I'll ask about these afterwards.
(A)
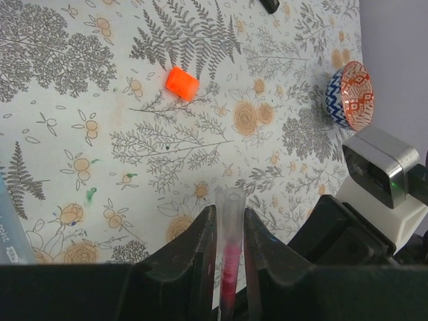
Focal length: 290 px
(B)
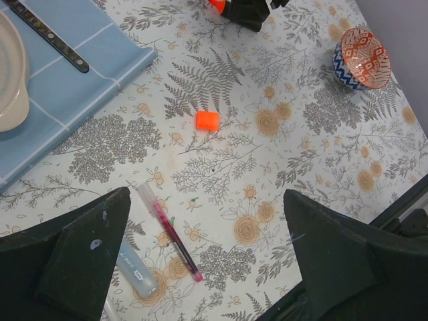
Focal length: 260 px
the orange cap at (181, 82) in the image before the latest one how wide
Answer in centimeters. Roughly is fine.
Approx. 4 cm.

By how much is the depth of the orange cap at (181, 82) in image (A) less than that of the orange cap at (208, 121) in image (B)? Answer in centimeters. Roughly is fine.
6 cm.

